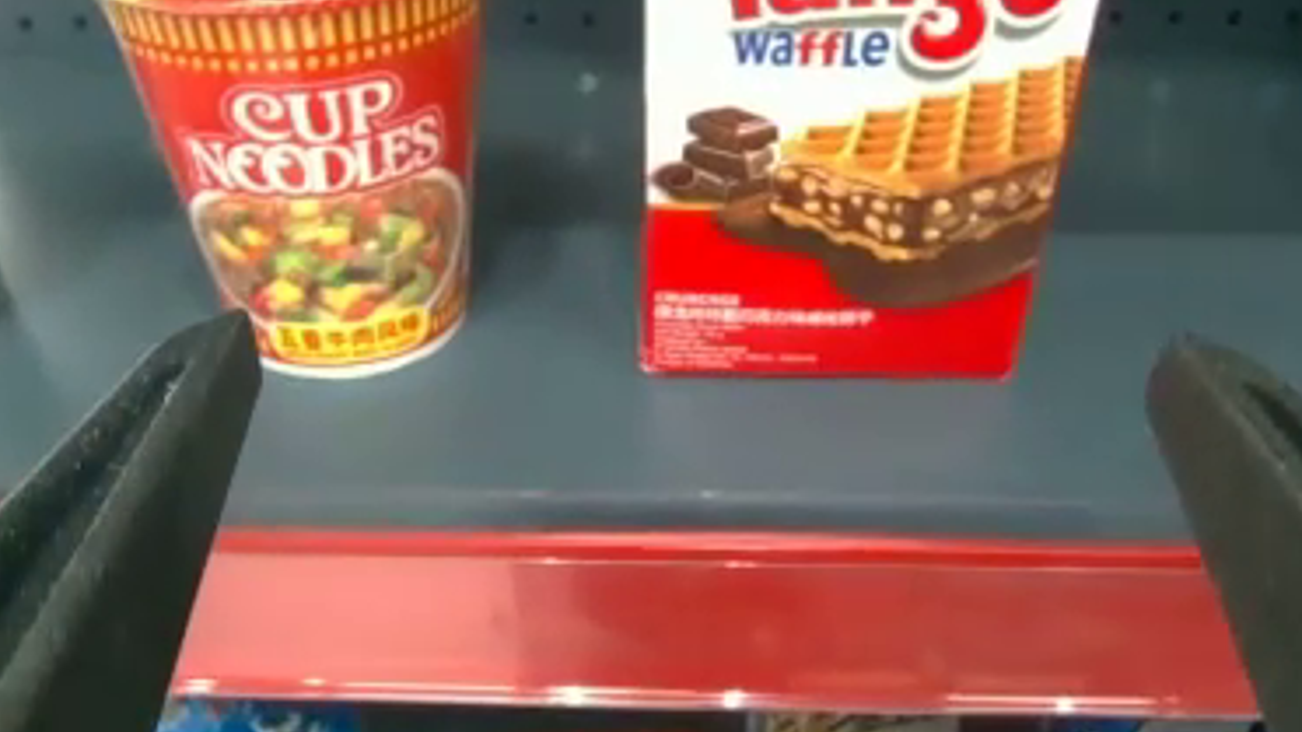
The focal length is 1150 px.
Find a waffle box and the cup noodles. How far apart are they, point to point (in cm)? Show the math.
Waffle box: at (887, 78), depth ~ 25.1 cm
Cup noodles: at (288, 117), depth ~ 25.2 cm
Offset across the image ~ 13.2 cm
Depth offset = 25.2 - 25.1 = 0.1 cm
Total distance = sqrt(offset across the image**2 + depth offset**2) = sqrt(13.2**2 + 0.1**2) = 13.2 cm
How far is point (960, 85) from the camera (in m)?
0.25
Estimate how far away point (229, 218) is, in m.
0.27
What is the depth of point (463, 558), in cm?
26.0
